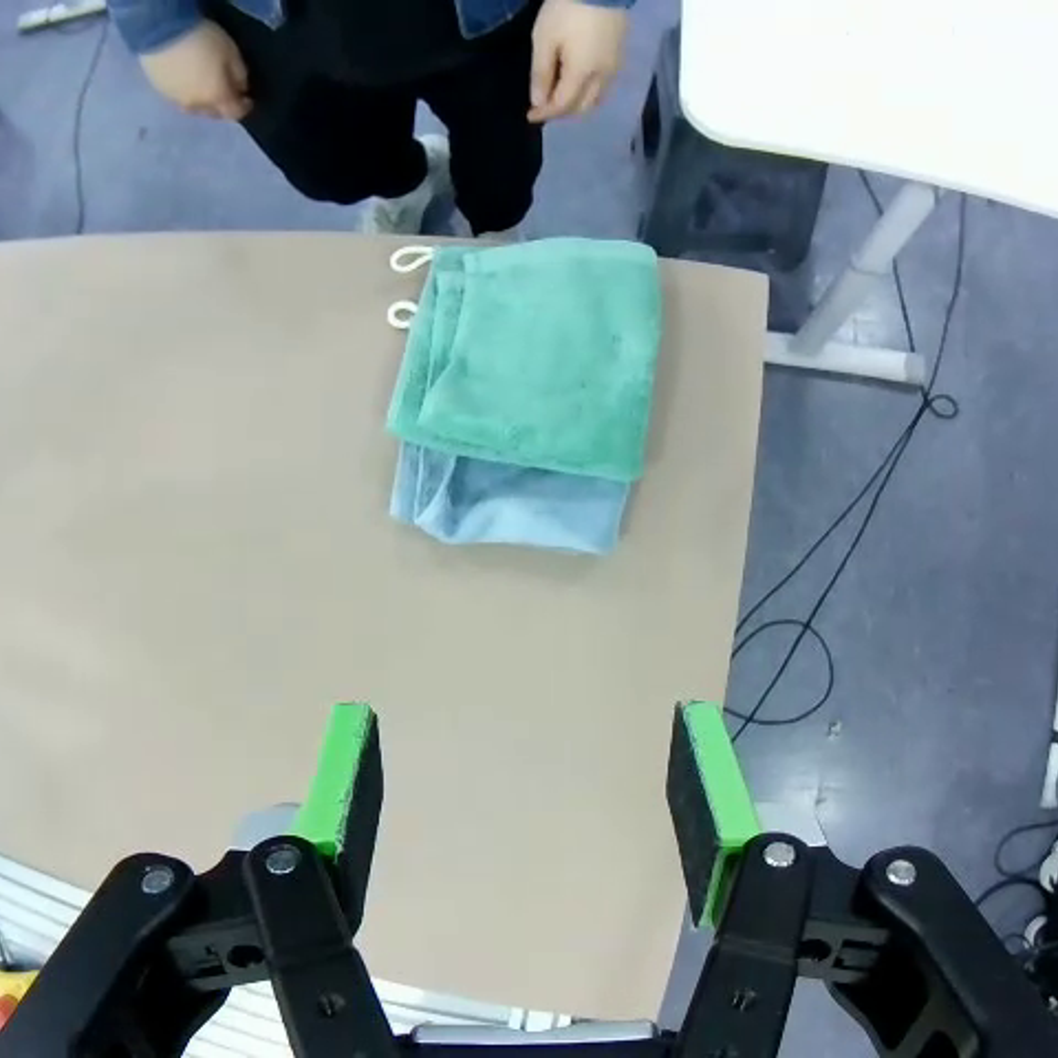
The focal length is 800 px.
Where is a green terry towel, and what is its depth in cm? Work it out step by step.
Position in the image: (534, 336)
Endpoints: (411, 331), (654, 365)
Size in the image = sqrt((654 - 411)**2 + (365 - 331)**2) = 245 px
True size ~ 18.2 cm
Depth = focal length * true size / size in the image = 800 * 18.2 / 245 = 59.4 cm
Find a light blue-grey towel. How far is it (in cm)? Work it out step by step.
Position in the image: (461, 497)
Endpoints: (395, 487), (619, 527)
Size in the image = sqrt((619 - 395)**2 + (527 - 487)**2) = 228 px
True size ~ 17.0 cm
Depth = focal length * true size / size in the image = 800 * 17.0 / 228 = 59.6 cm
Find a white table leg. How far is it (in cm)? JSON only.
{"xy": [810, 351], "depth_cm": 137.5}
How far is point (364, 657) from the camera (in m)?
0.598
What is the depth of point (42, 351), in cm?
65.8
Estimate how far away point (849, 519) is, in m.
1.412
